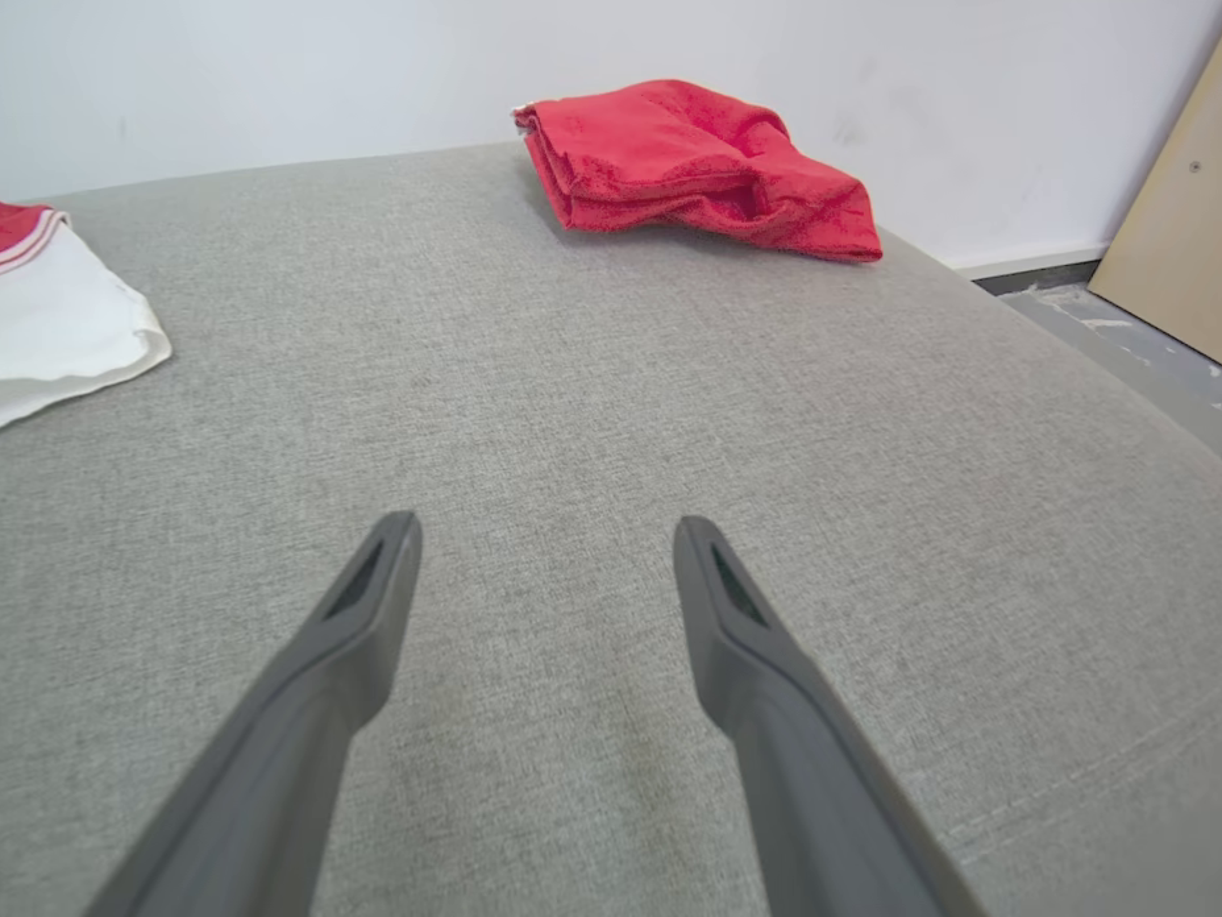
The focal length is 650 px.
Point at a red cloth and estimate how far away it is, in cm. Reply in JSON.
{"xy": [659, 150], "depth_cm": 29.8}
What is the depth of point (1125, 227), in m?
1.126
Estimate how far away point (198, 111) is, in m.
0.531
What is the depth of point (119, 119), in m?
0.516
